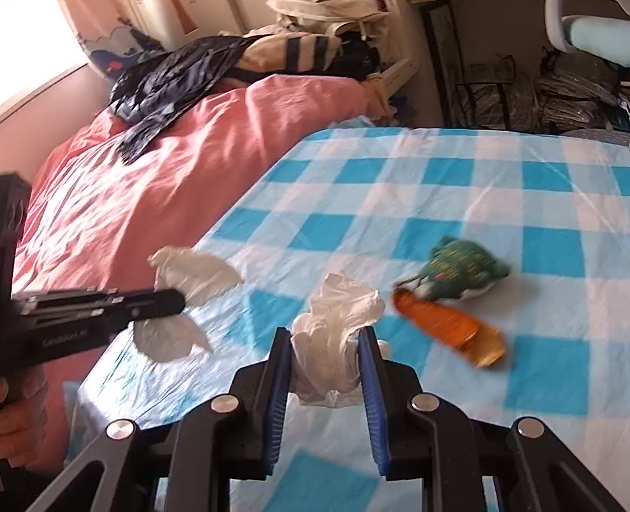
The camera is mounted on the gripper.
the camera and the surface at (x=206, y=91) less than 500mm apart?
No.
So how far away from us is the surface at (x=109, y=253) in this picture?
384mm.
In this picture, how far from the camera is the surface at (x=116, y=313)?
177mm.
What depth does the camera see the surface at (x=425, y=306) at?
223mm.
